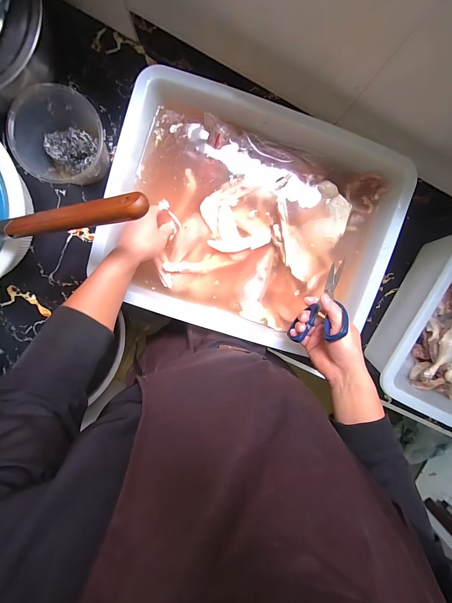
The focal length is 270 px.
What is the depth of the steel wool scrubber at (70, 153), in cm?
52.1
